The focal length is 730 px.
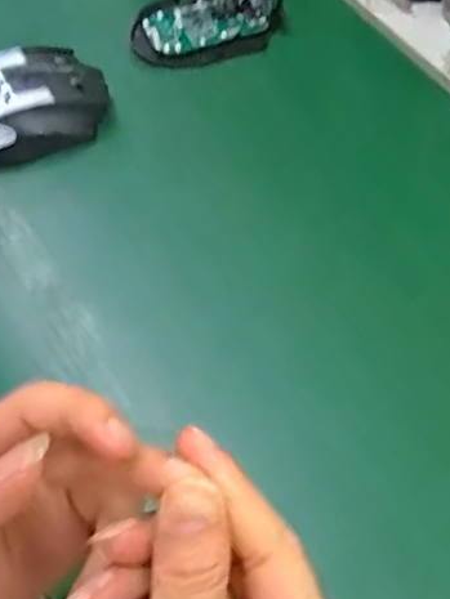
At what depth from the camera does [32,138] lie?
0.487 metres

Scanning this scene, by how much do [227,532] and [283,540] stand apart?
17mm

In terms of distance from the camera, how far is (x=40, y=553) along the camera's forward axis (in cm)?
27.6

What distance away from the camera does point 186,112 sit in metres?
0.530

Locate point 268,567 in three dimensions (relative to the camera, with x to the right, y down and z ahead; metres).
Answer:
(0.013, 0.078, 0.213)

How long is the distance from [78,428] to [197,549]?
5.0cm

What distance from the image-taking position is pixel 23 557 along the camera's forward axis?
0.896ft

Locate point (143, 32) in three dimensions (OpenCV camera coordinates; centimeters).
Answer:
(-5.9, -19.9, 54.8)

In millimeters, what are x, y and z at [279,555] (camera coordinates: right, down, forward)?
(16, 75, 214)

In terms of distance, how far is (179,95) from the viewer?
53.6 centimetres

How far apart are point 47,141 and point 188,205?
0.336ft

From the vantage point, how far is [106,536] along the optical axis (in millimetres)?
220

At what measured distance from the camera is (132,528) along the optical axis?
222mm

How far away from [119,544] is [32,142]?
334 mm

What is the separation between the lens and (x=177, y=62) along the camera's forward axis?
1.778 ft

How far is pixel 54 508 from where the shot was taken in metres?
0.268
